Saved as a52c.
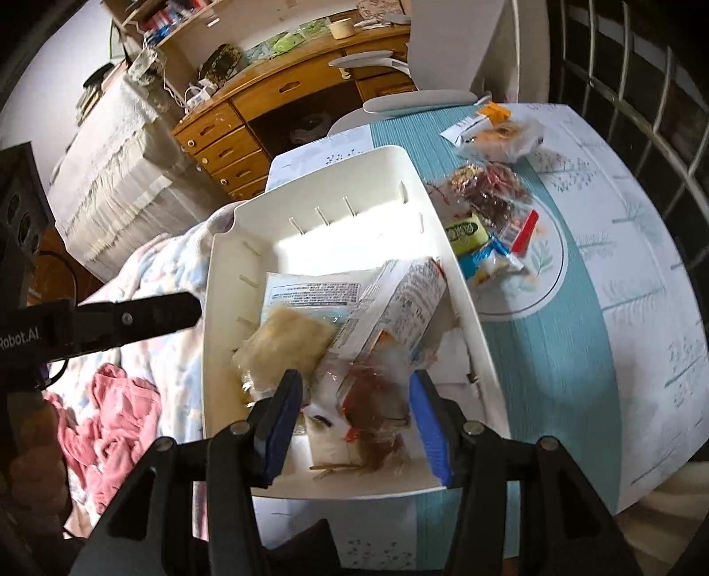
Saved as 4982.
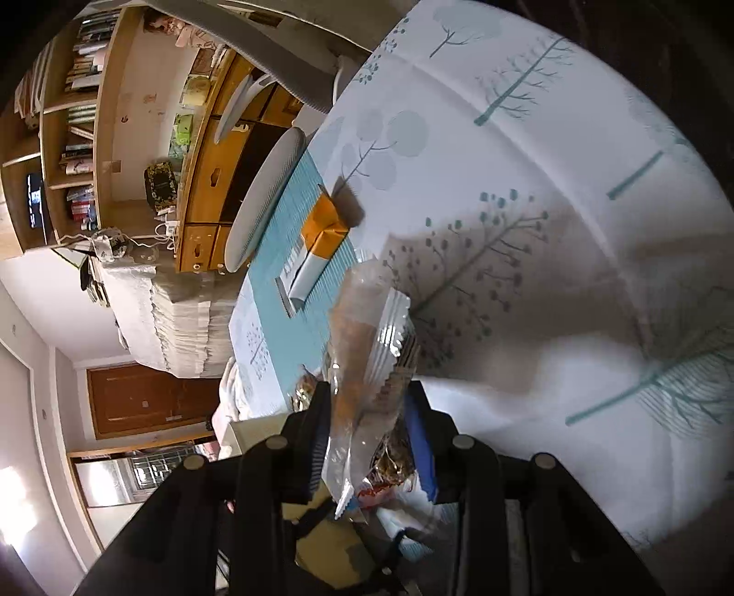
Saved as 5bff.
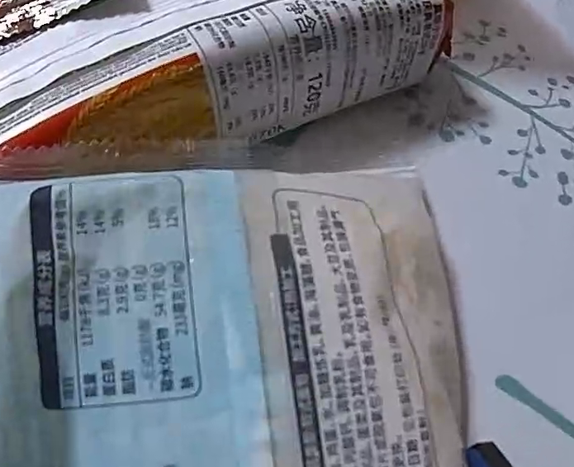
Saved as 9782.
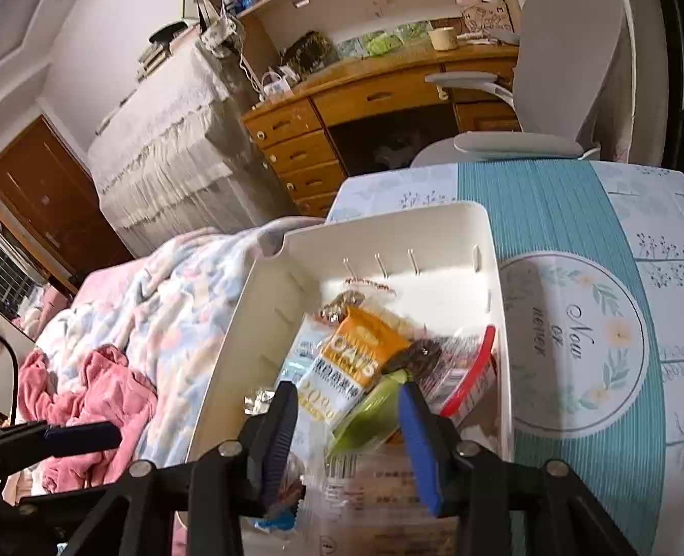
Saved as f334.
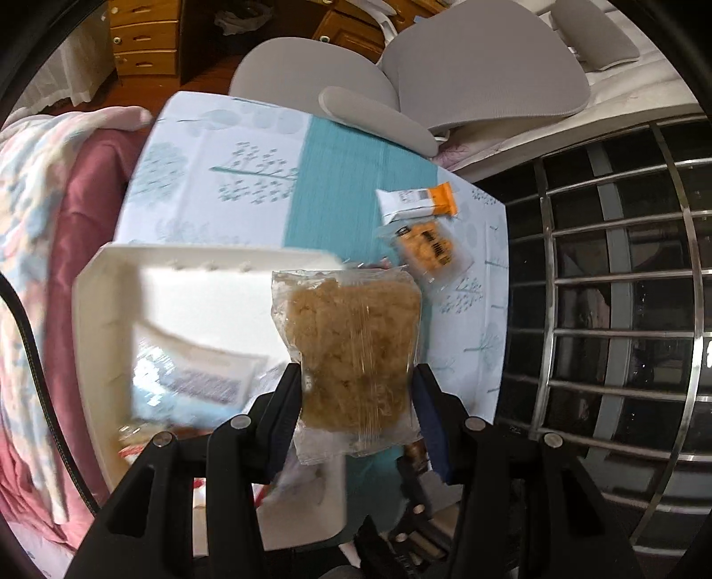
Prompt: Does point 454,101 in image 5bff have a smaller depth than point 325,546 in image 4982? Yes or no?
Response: Yes

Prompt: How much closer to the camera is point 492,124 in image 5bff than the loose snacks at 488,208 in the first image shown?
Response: 0.105 metres

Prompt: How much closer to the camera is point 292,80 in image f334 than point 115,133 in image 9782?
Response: 0.941 metres

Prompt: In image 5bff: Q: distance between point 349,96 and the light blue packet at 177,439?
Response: ~0.115 metres

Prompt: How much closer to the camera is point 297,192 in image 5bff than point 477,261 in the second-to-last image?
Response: 0.207 metres

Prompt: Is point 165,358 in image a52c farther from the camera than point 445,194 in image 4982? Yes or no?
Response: Yes

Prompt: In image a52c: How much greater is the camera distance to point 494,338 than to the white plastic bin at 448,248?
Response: ~0.044 metres

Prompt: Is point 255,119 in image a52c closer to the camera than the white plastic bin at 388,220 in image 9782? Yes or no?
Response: No

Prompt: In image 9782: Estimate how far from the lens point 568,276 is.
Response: ~0.270 metres

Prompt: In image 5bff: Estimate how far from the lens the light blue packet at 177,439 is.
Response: ~0.078 metres

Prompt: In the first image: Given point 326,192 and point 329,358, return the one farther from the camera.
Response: Point 326,192

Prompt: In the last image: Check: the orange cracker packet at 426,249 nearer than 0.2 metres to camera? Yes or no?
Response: No

